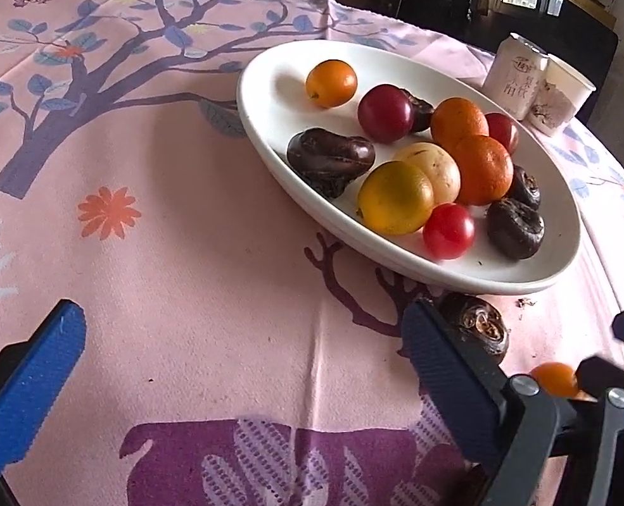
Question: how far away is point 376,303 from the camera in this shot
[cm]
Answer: roughly 18.2 centimeters

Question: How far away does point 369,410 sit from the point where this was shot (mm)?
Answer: roughly 149 millimeters

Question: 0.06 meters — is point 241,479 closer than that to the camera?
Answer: no

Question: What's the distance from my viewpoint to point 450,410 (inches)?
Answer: roughly 3.5 inches

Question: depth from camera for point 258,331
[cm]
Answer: roughly 15.7 centimeters

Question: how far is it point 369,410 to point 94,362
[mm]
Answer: roughly 108 millimeters

